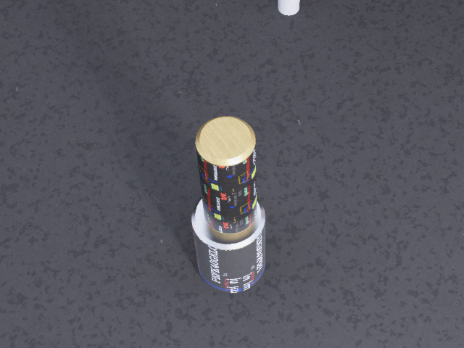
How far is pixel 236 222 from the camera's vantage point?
2.903 ft

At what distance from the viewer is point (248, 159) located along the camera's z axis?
803 mm

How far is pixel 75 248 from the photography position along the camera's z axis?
1029mm

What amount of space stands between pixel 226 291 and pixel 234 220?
0.133 metres

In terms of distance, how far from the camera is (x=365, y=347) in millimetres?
956

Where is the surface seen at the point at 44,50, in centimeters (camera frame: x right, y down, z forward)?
(-24.1, -15.9, 118.1)

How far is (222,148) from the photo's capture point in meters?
0.801

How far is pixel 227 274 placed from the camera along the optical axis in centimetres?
95.0

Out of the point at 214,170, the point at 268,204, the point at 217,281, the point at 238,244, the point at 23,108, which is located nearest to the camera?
the point at 214,170

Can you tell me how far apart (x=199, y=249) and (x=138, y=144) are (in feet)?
0.698

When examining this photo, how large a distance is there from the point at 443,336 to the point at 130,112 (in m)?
0.455

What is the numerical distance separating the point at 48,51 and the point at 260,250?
1.399ft

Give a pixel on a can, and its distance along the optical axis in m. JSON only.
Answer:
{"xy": [228, 173], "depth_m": 0.807}

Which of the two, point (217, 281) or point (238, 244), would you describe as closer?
point (238, 244)

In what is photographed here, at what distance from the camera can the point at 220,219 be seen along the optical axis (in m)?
0.880

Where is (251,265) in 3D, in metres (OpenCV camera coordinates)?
(0.020, 0.095, 0.949)

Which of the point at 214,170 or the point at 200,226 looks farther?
the point at 200,226

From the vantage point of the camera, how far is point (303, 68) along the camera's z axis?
115.2 cm
